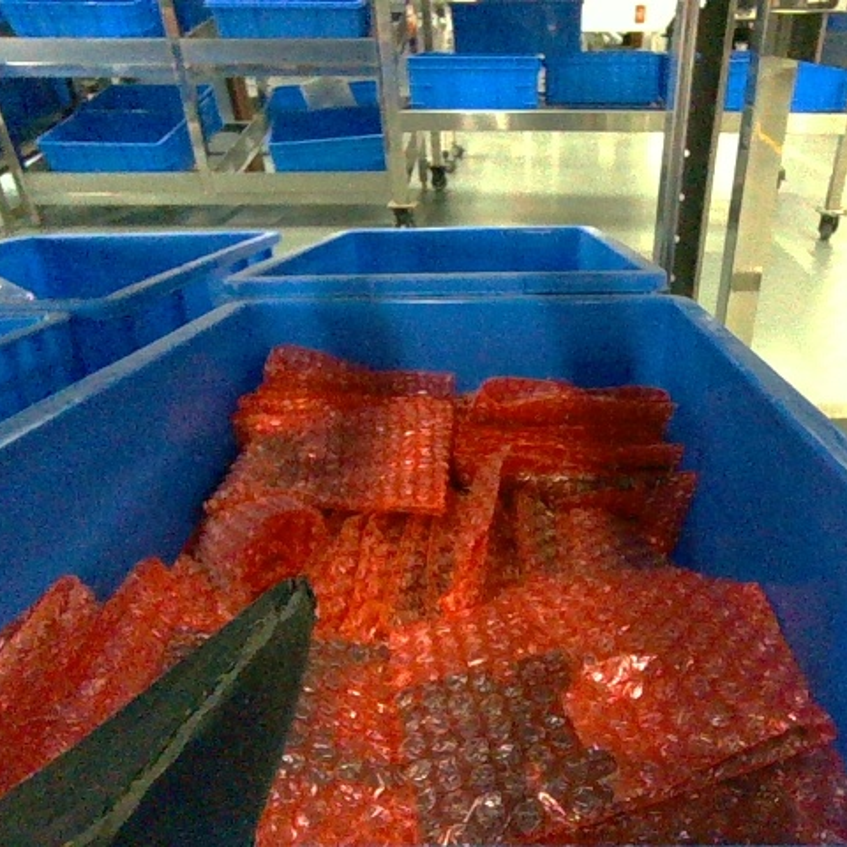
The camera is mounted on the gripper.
- required lateral move for the big blue bin located at (796, 512): right
- the big blue bin located at (796, 512) approach depth from fingertips (m): 0.161
